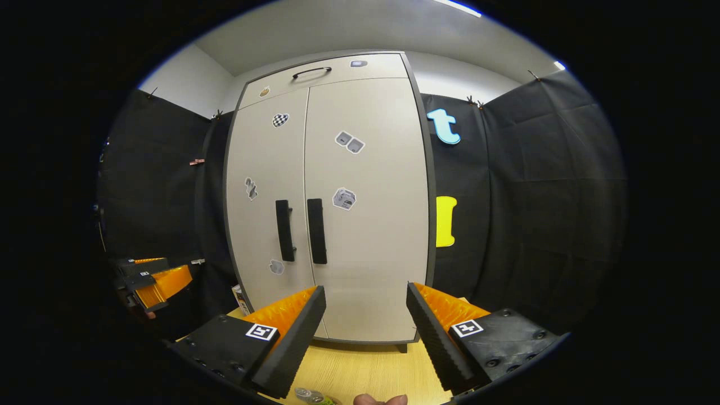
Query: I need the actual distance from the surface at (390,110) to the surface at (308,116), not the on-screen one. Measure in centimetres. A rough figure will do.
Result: about 18 centimetres
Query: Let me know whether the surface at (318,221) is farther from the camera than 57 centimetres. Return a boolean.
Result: false
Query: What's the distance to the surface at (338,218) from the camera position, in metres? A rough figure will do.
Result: about 0.35 metres
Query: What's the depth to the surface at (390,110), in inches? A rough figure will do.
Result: about 13 inches
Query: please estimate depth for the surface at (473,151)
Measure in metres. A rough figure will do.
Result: about 0.92 metres
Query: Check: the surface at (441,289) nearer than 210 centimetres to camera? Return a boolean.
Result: true
